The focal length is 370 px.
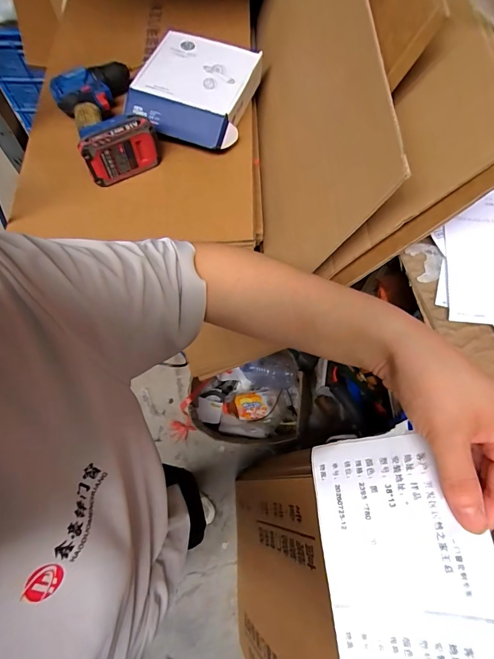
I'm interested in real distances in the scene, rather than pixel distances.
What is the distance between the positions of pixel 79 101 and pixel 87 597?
2.415ft

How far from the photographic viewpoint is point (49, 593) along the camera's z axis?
0.22 metres

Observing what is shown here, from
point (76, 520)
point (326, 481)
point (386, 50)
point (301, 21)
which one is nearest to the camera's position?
point (76, 520)

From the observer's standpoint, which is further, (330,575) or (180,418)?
(180,418)

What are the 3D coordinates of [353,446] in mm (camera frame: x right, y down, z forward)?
(75, 85, 263)

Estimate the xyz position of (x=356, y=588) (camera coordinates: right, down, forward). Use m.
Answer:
(0.070, 0.169, 0.234)

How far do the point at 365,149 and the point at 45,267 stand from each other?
0.81 meters

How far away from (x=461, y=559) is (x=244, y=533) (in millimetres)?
977

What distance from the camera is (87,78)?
2.166 ft

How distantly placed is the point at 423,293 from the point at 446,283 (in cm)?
2.8

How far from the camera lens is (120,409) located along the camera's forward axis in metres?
0.29

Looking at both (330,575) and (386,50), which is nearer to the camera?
(330,575)

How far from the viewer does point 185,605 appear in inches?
46.08

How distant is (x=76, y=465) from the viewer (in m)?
0.24

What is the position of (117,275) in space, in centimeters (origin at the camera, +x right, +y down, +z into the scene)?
(-9.0, -3.7, 25.6)

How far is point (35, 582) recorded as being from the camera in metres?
0.21

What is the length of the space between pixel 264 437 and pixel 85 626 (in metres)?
1.02

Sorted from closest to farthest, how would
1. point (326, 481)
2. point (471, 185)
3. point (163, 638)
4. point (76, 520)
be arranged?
point (76, 520), point (326, 481), point (471, 185), point (163, 638)

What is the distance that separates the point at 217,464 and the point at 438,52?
1262mm

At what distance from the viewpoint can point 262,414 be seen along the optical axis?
1.20m

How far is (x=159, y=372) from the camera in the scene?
1.46 m

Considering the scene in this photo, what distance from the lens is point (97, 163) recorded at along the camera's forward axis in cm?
59.9

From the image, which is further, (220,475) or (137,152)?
(220,475)
